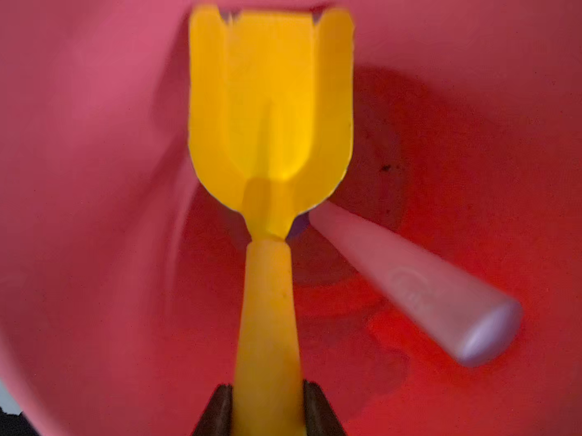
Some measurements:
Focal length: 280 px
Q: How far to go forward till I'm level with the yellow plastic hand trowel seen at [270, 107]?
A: Still 6.9 cm.
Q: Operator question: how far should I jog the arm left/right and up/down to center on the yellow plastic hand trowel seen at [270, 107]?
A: 0.3 cm right and 8.2 cm up, roughly.
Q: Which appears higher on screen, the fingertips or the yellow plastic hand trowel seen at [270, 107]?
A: In the photo, the yellow plastic hand trowel seen at [270, 107] appears higher than the fingertips.
